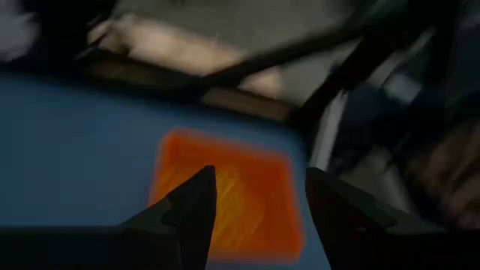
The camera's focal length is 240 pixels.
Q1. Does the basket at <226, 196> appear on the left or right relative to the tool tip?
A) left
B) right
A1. A

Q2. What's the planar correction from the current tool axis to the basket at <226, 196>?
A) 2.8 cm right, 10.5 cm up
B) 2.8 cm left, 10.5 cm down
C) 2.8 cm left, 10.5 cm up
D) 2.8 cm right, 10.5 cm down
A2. B

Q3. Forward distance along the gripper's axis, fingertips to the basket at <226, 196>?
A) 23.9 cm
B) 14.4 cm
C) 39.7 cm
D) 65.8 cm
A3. B

